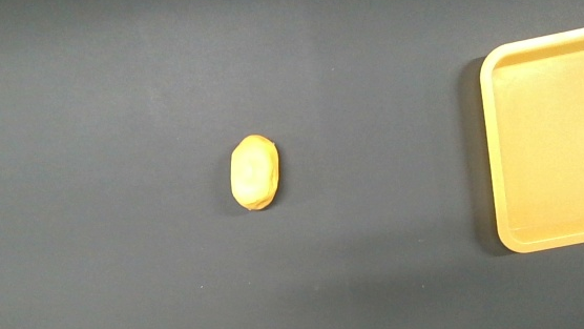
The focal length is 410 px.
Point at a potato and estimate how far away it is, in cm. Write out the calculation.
Pixel: (255, 171)
Opposite edges: (255, 135), (255, 209)
Apparent size = 209 − 135 = 74 px
Actual size ≈ 9.4 cm
Depth = focal length × actual size / apparent size = 410 × 9.4 / 74 = 52.1 cm
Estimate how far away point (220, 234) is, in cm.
56.1
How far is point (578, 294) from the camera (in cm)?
56.2
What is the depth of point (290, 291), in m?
0.570
